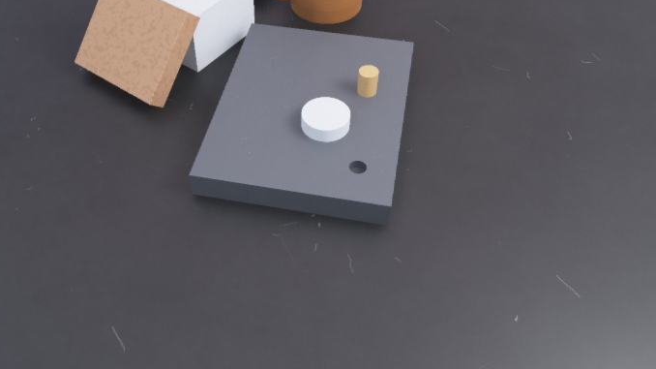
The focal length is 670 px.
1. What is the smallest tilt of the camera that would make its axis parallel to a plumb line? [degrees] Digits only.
42
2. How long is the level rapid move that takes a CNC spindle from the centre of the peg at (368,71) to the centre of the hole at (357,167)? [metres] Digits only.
0.085
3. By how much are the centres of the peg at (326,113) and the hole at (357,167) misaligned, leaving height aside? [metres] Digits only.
0.049
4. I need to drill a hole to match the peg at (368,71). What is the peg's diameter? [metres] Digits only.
0.015
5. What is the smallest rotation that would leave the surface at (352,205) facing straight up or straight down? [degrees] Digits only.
89
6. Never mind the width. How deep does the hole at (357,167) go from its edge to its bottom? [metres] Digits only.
0.007
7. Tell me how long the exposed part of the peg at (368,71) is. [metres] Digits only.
0.020
